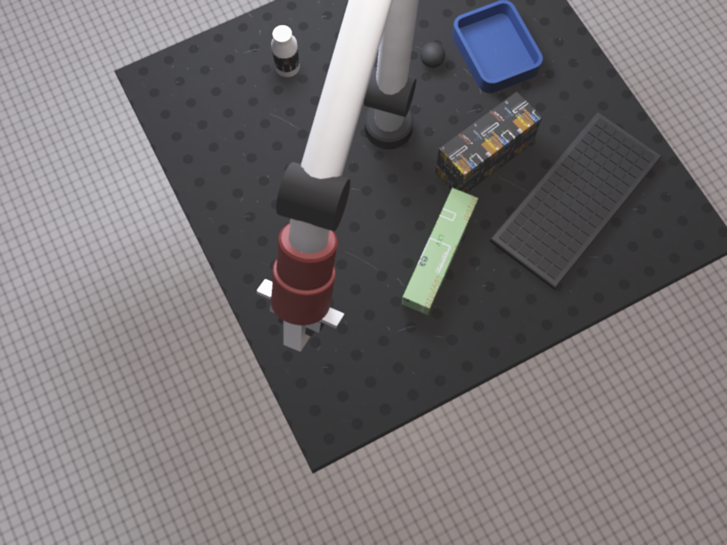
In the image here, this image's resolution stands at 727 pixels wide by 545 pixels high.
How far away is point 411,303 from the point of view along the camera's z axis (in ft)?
4.50

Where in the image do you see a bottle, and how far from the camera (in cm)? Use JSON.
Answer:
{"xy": [285, 51], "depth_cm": 146.5}

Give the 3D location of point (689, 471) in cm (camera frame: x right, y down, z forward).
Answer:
(75.1, 45.8, 202.7)

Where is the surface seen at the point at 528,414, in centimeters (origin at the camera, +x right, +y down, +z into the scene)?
(39.0, 33.4, 207.3)

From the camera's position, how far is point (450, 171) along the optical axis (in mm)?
1409

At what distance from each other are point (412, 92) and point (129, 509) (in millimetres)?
1202

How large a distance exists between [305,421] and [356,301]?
20.5 cm

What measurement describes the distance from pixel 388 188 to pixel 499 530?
0.93 metres

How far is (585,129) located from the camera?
1.48m

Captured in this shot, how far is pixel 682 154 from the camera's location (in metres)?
2.29

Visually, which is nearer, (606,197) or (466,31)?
(606,197)

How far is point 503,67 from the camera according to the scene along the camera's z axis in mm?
1534

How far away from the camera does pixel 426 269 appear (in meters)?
1.38

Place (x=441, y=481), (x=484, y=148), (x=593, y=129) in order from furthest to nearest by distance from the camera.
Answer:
1. (x=441, y=481)
2. (x=593, y=129)
3. (x=484, y=148)

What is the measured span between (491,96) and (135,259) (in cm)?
108.3

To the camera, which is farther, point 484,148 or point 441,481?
point 441,481

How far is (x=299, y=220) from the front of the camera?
1.00m

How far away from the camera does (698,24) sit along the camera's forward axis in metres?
2.41
